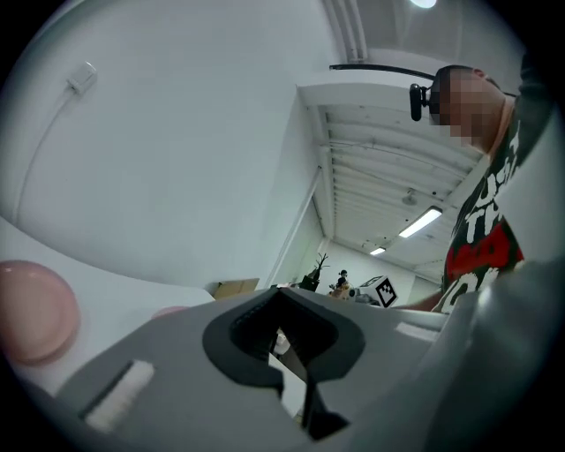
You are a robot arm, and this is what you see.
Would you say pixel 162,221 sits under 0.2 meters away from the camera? no
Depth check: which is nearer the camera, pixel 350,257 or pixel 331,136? pixel 331,136
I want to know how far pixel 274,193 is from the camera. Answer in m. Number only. 1.16
